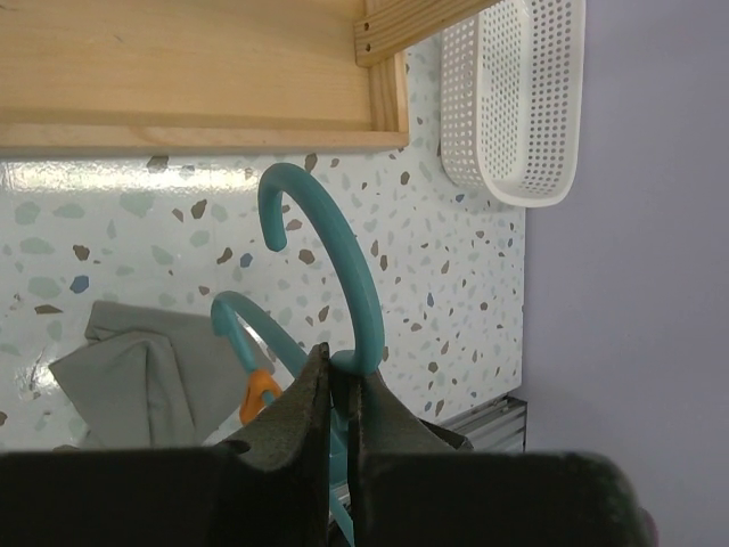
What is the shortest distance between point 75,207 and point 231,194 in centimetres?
13.2

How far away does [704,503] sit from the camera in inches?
23.95

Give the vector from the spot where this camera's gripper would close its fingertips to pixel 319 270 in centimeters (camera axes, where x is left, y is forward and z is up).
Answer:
(5.2, 36.0, 3.2)

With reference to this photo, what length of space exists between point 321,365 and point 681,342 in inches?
26.02

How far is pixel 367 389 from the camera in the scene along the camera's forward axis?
4.03 inches

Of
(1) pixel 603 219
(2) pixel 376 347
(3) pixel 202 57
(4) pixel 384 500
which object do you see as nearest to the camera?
(4) pixel 384 500

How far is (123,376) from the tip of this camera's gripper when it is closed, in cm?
31.4

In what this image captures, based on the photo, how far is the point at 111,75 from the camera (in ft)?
1.172

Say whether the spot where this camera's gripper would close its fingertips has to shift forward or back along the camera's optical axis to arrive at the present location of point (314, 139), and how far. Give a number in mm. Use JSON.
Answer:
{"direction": "forward", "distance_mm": 280}

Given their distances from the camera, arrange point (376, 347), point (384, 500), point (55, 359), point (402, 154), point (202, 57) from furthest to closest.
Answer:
point (402, 154) > point (202, 57) > point (55, 359) > point (376, 347) > point (384, 500)

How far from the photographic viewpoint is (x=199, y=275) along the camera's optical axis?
0.424m

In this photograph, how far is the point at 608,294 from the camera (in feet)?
2.214

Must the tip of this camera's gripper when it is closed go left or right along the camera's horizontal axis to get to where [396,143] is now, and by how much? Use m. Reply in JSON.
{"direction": "right", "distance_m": 0.036}

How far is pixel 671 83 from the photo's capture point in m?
0.581

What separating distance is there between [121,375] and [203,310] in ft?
0.295

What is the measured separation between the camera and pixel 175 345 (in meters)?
0.416

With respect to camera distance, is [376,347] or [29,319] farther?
[29,319]

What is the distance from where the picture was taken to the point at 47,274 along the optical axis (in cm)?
34.9

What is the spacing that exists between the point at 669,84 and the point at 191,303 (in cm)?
65.2

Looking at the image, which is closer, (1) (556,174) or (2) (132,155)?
(2) (132,155)

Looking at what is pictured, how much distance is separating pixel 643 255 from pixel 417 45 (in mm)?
430

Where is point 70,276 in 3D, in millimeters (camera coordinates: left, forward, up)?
(246, 358, 1)

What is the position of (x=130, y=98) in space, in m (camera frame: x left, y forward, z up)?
(0.202, 0.367, 0.149)

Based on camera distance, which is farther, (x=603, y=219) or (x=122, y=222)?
(x=603, y=219)

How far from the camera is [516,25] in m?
0.678

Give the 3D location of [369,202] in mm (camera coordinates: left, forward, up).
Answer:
(3, 543, 91)

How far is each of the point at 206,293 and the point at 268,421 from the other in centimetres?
37.3
